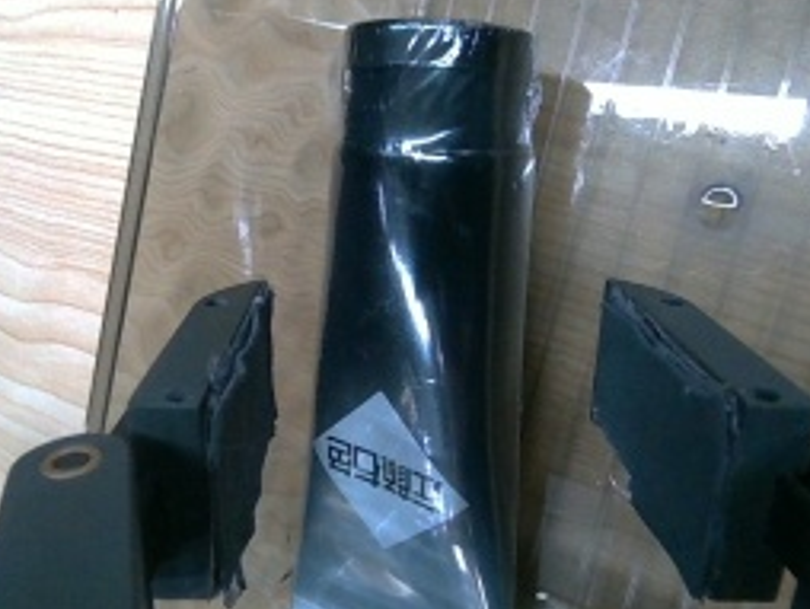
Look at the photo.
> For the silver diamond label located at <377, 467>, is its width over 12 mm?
Yes.
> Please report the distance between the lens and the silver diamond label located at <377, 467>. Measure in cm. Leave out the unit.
14.6
